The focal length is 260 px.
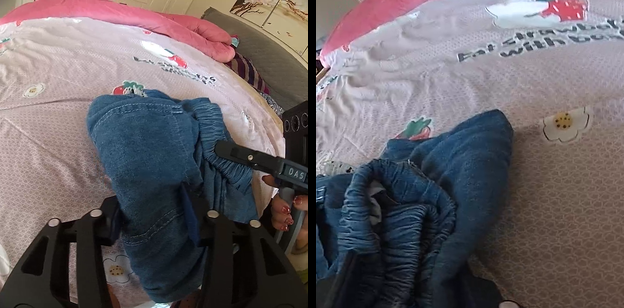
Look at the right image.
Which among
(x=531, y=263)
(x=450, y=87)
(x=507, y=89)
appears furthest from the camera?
(x=450, y=87)

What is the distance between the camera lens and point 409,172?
12.9cm

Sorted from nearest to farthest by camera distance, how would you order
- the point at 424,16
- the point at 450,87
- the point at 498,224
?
the point at 498,224
the point at 450,87
the point at 424,16

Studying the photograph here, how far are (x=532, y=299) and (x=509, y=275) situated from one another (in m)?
0.018

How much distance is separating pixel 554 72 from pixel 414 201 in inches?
6.39

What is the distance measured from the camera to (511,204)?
0.137 meters

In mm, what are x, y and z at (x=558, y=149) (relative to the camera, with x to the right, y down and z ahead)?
(54, -4, 147)

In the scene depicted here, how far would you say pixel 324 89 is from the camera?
0.608 meters

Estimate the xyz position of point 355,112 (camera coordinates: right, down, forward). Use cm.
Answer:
(-17.0, -6.8, 35.9)

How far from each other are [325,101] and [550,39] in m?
0.470

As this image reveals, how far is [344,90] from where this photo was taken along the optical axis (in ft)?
1.551

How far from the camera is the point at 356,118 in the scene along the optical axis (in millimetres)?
343

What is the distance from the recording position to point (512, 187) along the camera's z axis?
14.4 centimetres

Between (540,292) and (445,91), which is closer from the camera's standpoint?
(540,292)

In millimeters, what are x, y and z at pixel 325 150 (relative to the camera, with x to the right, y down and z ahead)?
(-206, -11, 328)

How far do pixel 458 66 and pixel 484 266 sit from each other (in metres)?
0.238

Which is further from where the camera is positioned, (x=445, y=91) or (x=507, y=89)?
(x=445, y=91)

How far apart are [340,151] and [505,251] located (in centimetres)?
26.5

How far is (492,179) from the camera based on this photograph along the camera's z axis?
0.401ft

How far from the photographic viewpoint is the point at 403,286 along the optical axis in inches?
3.80

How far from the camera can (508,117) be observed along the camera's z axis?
0.194 m

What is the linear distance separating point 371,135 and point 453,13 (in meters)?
0.318
